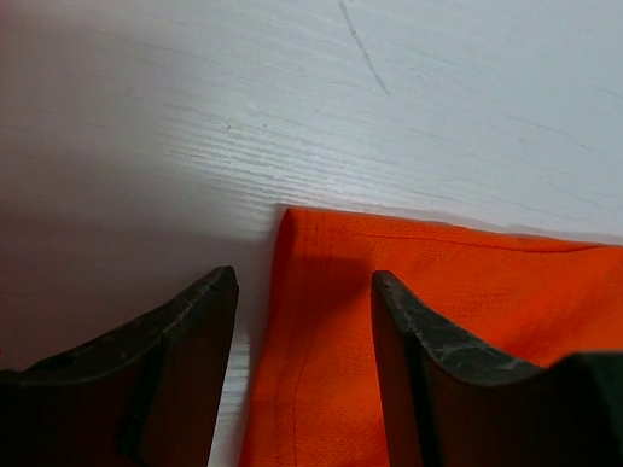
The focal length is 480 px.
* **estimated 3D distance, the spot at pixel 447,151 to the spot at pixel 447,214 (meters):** 0.023
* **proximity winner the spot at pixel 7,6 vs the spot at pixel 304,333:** spot at pixel 7,6
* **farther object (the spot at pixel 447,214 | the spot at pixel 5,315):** spot at pixel 447,214
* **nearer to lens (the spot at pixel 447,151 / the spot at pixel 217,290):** spot at pixel 217,290
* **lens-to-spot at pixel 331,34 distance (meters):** 0.150
